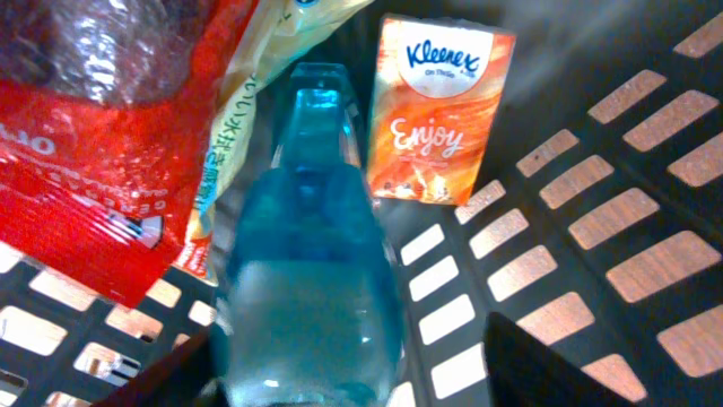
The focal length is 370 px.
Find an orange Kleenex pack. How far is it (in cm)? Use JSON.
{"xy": [443, 60], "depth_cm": 13.6}
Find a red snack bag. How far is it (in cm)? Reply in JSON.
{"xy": [114, 63], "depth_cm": 8.4}
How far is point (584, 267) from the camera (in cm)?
12.3
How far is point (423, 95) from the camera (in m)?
0.142
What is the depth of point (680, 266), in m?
0.104
